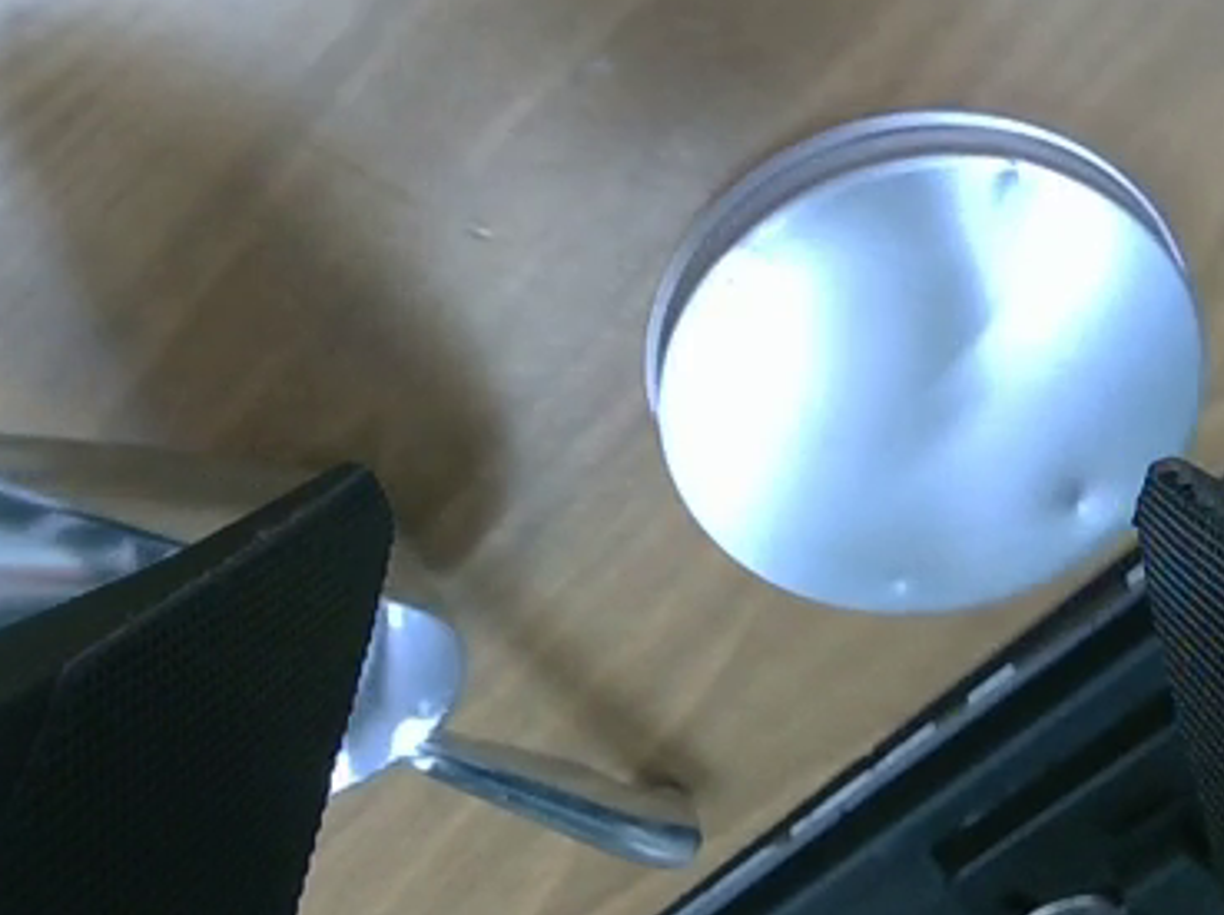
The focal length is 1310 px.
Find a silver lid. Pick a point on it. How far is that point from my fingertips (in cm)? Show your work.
Where the fingertips would meet: pixel (755, 497), depth ≈ 14.9 cm
Silver lid: pixel (927, 349), depth ≈ 18.8 cm
Ahead = object depth − fingertip depth = 18.8 − 14.9 = 3.9 cm
Right of the fingertips ≈ 2.3 cm
Down from the fingertips ≈ -1.6 cm
Total distance = √(ahead² + right² + down²) = √(3.9² + 2.3² + (-1.6)²) = 4.8 cm
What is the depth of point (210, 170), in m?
0.179
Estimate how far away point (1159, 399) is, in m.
0.196
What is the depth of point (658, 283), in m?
0.194
